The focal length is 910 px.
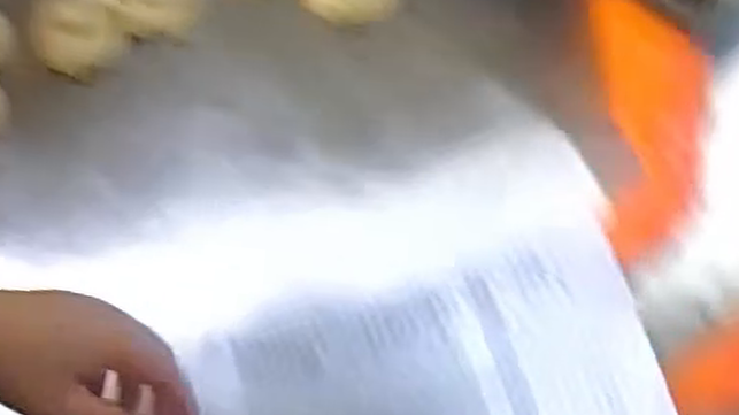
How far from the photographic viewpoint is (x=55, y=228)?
66.0 cm

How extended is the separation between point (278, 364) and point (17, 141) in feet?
0.814

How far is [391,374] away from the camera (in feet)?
1.937

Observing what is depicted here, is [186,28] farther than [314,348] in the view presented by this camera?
Yes

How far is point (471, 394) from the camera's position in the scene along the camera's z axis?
22.90 inches

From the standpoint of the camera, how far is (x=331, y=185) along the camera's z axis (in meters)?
0.684

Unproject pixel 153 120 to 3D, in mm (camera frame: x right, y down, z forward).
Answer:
(-157, -63, 670)

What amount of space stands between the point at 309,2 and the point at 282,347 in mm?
271

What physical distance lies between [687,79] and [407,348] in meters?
0.280

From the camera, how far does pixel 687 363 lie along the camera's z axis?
0.659m

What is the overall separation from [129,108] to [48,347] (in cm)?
27.1

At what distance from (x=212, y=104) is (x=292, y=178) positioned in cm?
8.0

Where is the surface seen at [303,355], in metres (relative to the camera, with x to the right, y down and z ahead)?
(-0.043, 0.099, 0.596)

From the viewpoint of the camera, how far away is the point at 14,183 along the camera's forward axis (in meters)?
0.652

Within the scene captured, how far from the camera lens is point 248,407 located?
0.585 meters

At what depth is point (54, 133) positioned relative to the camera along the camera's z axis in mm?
659

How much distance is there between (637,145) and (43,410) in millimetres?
438

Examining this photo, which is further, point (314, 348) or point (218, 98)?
point (218, 98)

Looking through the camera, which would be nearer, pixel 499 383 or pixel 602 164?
pixel 499 383

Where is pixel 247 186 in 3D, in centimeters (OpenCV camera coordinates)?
(-9.0, -1.5, 67.7)

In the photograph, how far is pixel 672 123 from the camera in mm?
647
